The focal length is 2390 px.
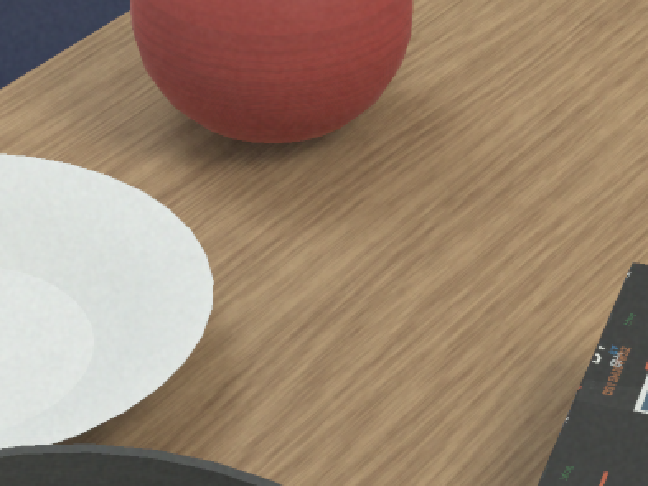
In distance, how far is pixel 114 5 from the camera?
2186 mm

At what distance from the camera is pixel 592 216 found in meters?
0.690

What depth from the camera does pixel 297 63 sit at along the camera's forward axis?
67.9cm

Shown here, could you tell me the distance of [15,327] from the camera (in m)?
0.636

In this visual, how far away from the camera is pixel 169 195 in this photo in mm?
699

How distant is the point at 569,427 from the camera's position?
0.545 meters

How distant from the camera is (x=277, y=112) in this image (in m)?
0.689

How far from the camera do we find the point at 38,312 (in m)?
0.642

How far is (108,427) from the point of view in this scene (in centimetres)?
60.6
